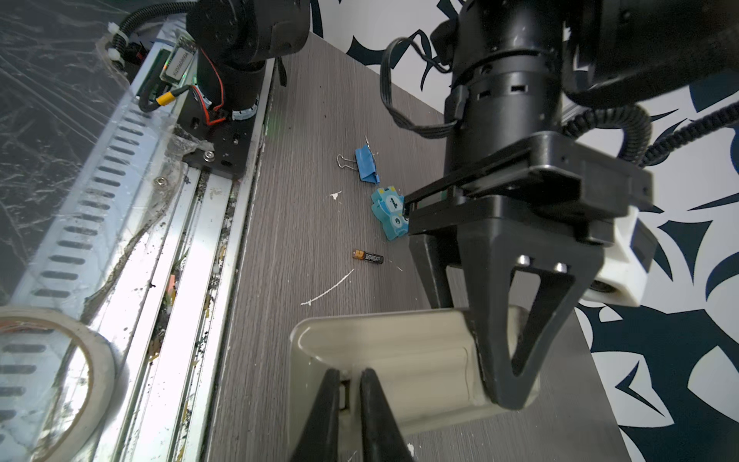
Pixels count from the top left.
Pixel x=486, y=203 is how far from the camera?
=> around 4 inches
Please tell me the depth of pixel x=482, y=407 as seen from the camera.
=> around 5 inches
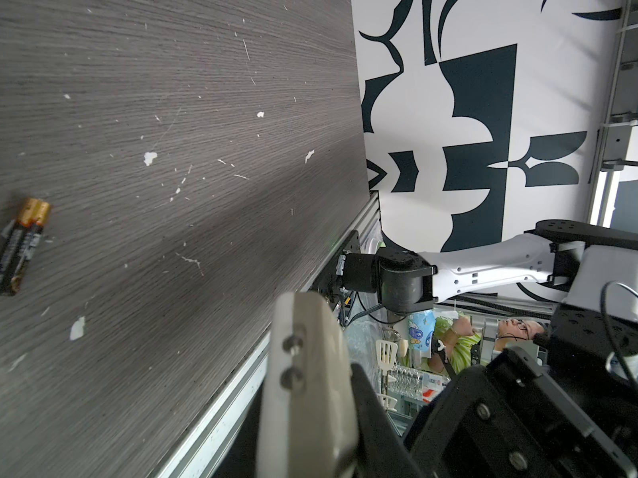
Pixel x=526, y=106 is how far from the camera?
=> around 21 inches
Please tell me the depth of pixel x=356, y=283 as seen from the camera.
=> around 18 inches
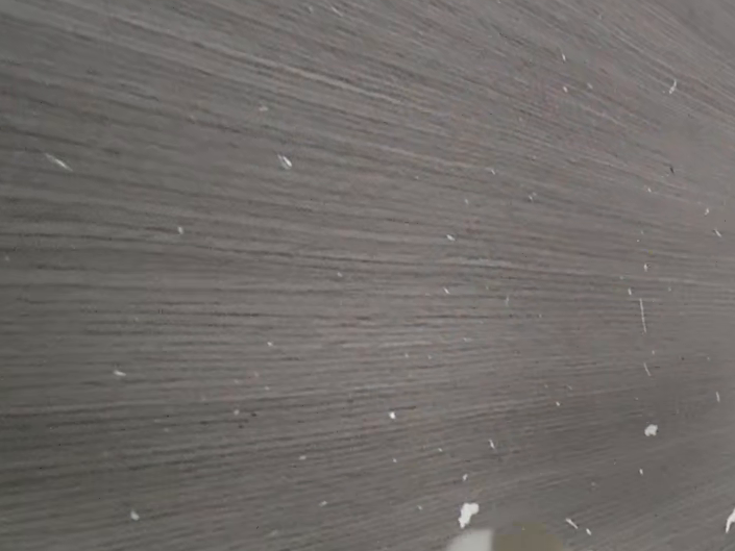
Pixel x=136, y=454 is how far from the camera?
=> around 8 inches
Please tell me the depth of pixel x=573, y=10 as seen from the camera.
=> around 13 inches
